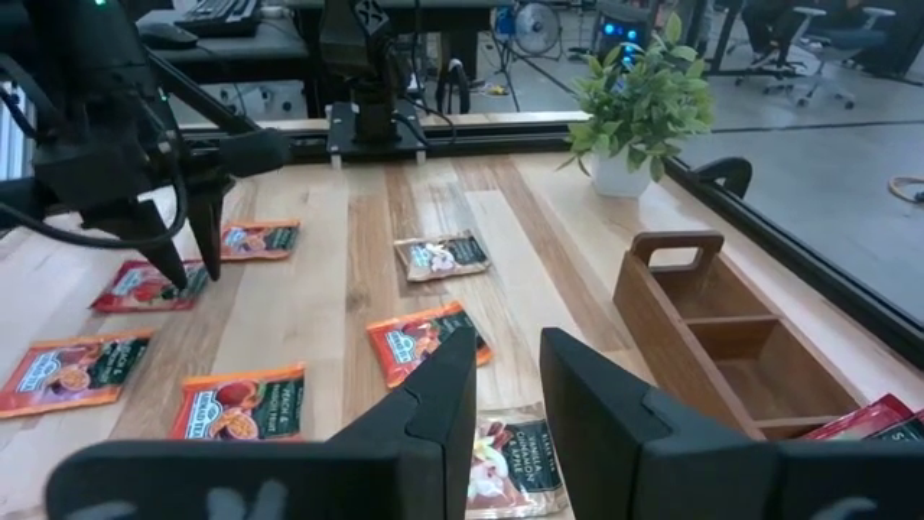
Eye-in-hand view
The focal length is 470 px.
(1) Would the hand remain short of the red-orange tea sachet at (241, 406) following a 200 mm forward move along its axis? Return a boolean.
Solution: False
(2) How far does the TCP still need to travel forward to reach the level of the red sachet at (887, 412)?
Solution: Around 85 mm
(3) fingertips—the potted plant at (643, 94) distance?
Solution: Around 428 mm
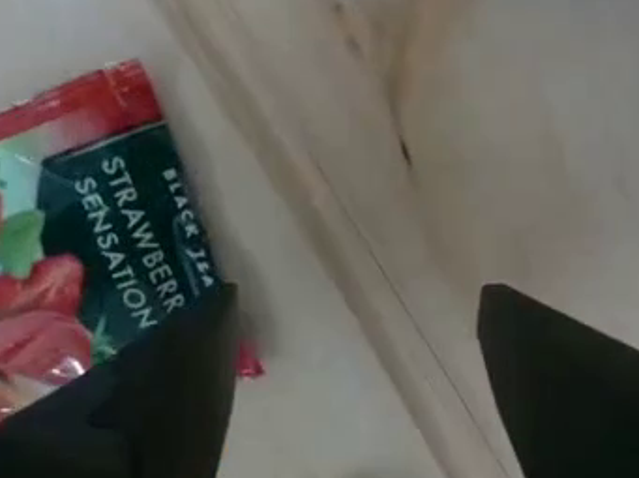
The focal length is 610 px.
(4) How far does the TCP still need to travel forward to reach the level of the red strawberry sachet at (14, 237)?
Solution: Around 8 mm
